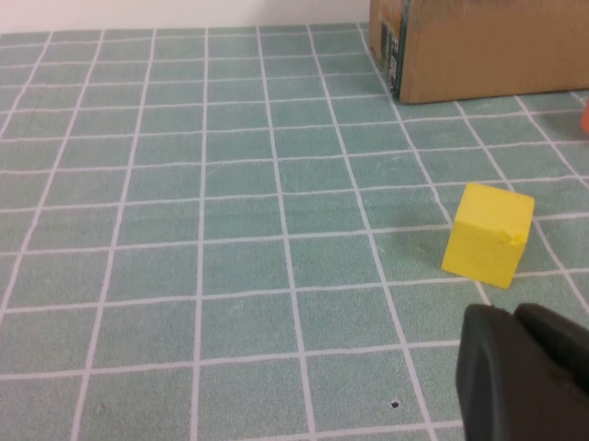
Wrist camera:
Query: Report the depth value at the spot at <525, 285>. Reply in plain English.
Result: The distance from the camera to the spot at <525, 285> is 291mm.
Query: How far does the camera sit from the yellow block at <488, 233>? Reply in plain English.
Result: Along the camera's viewing axis, the yellow block at <488, 233> is 273mm out.
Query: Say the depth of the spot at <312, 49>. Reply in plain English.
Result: Seen from the camera, the spot at <312, 49> lies at a depth of 508mm.
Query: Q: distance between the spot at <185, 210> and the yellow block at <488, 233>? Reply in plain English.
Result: A string stretched from the spot at <185, 210> to the yellow block at <488, 233> would measure 175mm.
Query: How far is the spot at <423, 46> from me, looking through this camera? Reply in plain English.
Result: The spot at <423, 46> has a depth from the camera of 400mm.
